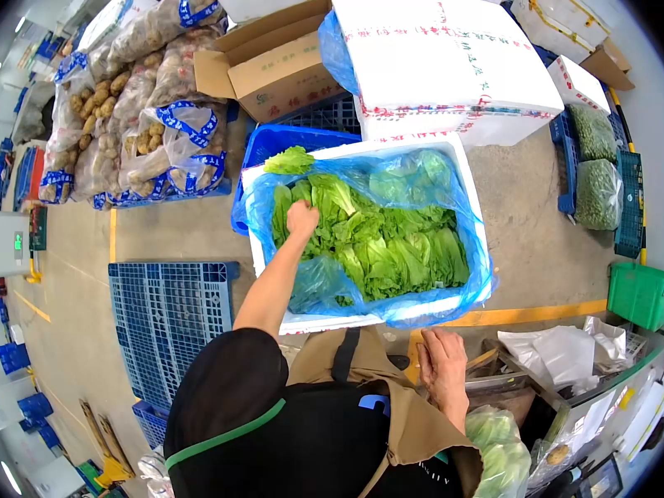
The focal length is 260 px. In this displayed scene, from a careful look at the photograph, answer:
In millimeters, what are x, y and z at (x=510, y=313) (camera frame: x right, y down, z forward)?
(1034, 362, 1171)

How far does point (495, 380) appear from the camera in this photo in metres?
0.740

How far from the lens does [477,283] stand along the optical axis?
1.851 feet

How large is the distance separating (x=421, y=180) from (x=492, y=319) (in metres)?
1.047

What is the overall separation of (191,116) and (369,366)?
114.1 cm

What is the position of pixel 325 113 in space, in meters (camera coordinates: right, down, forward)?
(-0.027, -0.674, 1.144)

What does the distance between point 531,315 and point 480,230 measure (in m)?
1.115

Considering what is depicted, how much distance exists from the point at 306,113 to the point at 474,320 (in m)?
1.407

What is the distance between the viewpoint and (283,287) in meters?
0.443

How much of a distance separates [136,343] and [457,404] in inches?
75.91

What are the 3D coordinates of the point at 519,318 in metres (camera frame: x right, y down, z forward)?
(1.105, 0.400, 1.154)

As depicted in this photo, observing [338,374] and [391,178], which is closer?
[338,374]

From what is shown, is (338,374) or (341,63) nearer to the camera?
(338,374)

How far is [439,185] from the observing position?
23.64 inches

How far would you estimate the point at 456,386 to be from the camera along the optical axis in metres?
0.307

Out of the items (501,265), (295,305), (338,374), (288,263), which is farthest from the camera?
(501,265)

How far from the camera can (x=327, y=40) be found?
47.9 centimetres

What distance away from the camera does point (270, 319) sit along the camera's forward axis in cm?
38.9

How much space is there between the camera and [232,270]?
1.244 meters

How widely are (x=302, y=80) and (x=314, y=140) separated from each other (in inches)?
10.51

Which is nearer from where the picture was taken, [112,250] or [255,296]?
[255,296]

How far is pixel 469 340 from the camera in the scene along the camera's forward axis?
1222 mm

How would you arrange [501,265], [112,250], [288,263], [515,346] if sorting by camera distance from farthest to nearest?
[112,250] > [501,265] > [515,346] > [288,263]
